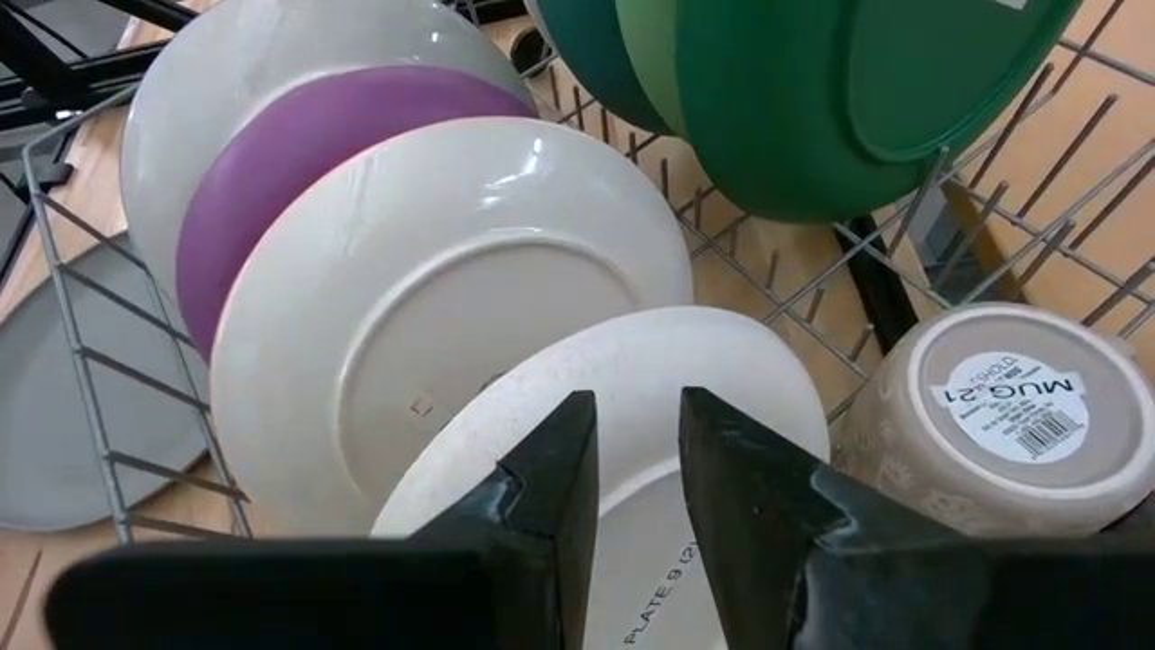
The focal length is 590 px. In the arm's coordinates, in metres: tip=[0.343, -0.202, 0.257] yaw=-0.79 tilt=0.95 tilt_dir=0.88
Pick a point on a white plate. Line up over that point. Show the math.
White plate: at (614, 407)
Where the gripper would land: (641, 536)
Error right in the picture: about -0.004 m
Error up in the picture: about 0.028 m
Picture right, in the arm's axes = (cos(yaw), sin(yaw)) = (cos(-0.79), sin(-0.79)) = (0.704, -0.710)
Picture up, in the arm's axes = (-sin(yaw), cos(yaw)) = (0.710, 0.704)
Move = error right * picture right + error up * picture up = -0.004 * (0.704, -0.710) + 0.028 * (0.710, 0.704) = (0.017, 0.023) m
Target = tip + move = (0.343, -0.202) + (0.017, 0.023) = (0.360, -0.179) m
Distance to move = sqrt(0.017^2 + 0.023^2) = 0.029 m
Lined up already (within 0.02 m)? 0.029 >= 0.02, so no
